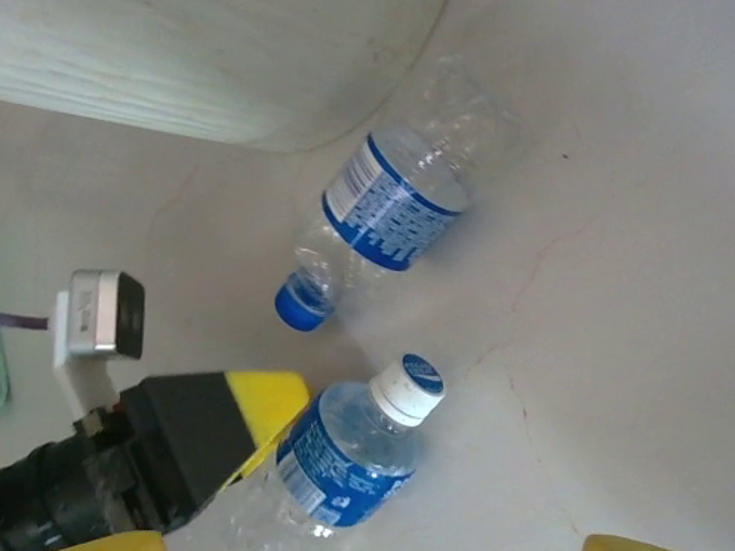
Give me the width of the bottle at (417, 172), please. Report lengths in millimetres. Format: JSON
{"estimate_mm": 54}
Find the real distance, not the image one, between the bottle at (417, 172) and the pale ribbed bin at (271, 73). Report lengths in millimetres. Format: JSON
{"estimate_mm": 80}
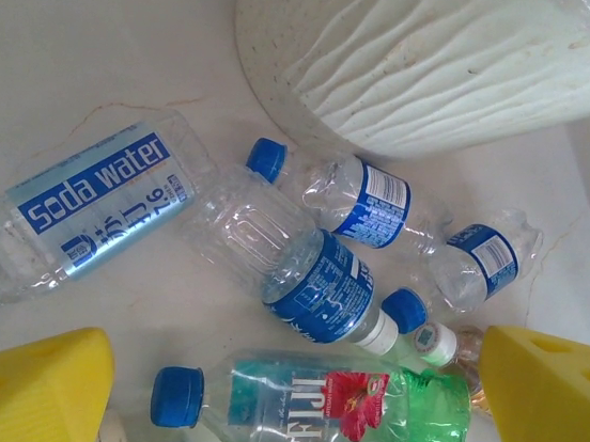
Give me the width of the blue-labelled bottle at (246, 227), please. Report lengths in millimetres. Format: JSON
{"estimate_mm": 61}
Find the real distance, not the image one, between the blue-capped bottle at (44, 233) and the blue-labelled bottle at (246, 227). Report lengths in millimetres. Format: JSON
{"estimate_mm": 100}
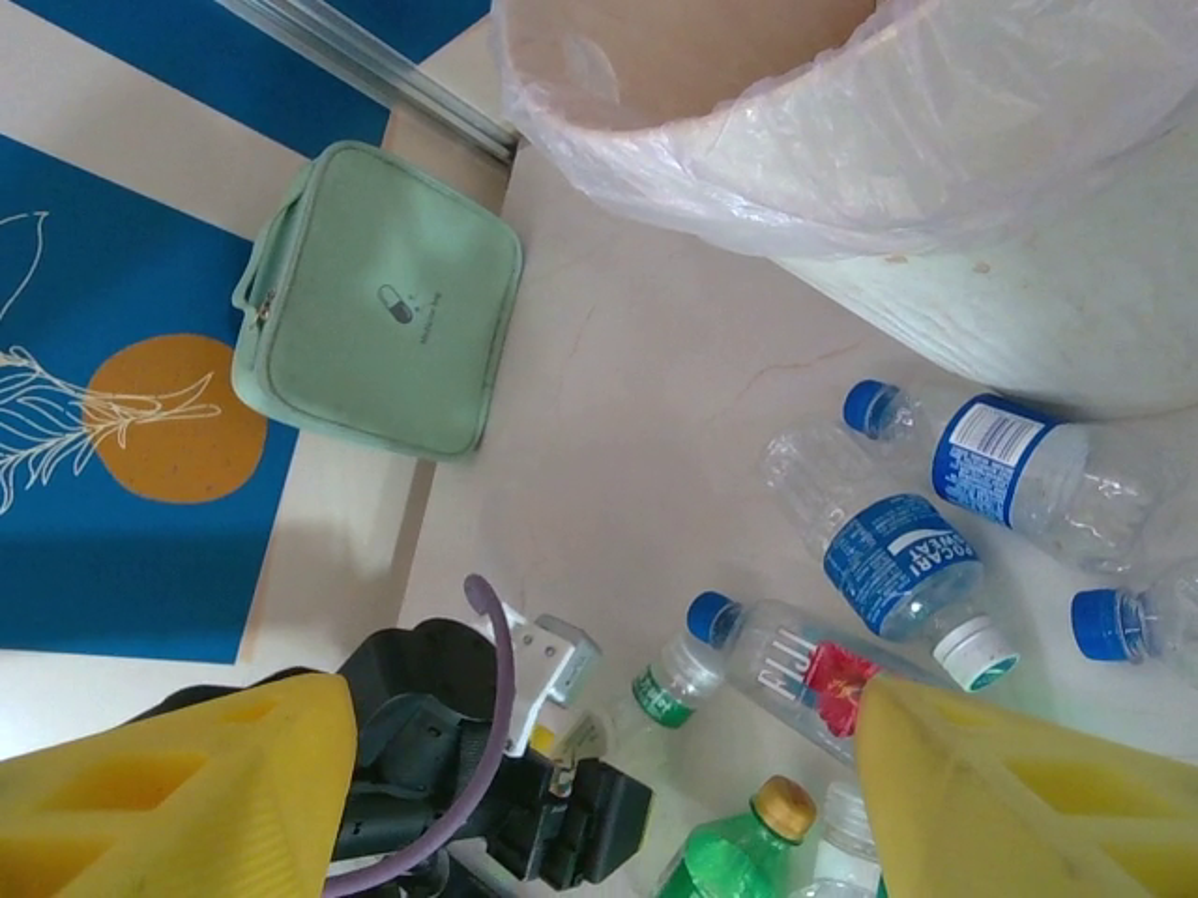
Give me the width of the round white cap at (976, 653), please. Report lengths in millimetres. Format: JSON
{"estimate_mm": 29}
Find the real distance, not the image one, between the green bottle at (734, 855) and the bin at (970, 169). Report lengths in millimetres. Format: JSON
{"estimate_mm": 347}
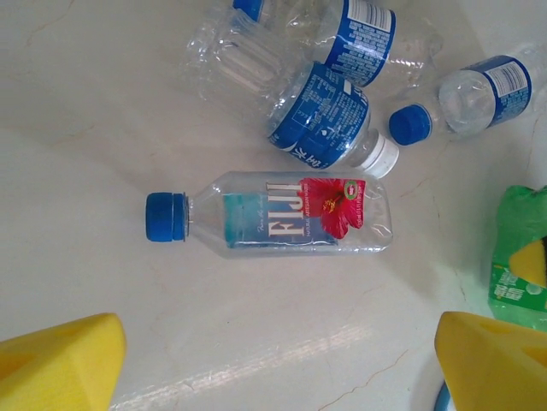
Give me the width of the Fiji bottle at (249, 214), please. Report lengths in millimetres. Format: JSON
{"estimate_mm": 52}
